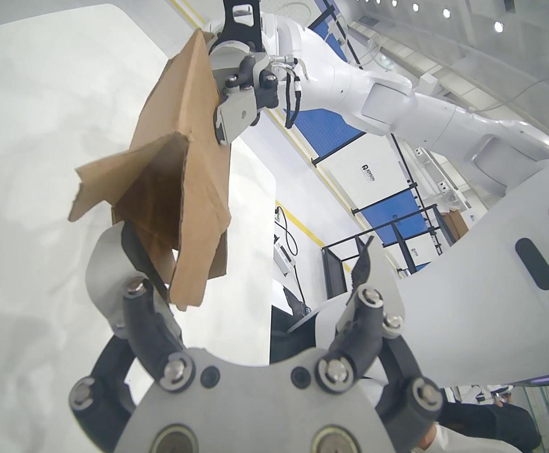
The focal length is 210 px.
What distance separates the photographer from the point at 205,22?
2151 millimetres

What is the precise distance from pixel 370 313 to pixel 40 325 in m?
0.263

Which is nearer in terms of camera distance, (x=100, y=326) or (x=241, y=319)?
(x=100, y=326)

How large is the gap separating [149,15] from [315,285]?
105.47 inches

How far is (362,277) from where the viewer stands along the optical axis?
96 millimetres

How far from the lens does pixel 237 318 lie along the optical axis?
0.358 meters

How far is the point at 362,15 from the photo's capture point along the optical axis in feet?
14.752

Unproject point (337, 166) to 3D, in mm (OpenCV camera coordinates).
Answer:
(1011, -959, 3468)

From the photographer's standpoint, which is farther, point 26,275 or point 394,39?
point 394,39

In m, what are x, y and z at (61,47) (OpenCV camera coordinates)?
(-0.321, -0.274, 0.264)

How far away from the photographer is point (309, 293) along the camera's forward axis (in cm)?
179.6

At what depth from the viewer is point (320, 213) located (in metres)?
2.739

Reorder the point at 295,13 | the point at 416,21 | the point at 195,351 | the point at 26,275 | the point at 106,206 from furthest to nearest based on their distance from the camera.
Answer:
the point at 416,21 → the point at 295,13 → the point at 106,206 → the point at 26,275 → the point at 195,351

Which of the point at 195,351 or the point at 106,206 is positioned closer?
the point at 195,351

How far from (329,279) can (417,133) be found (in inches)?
73.34

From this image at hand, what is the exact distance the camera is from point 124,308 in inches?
2.50

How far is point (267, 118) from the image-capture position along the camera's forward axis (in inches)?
107.41

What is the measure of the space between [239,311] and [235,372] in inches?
13.22

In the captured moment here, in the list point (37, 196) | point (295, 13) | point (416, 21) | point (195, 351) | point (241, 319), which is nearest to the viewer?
point (195, 351)

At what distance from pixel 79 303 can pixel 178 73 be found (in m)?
0.233

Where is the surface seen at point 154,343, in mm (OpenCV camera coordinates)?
(-37, 36, 61)

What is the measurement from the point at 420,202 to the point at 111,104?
4383mm

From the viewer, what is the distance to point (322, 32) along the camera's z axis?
2.227 meters
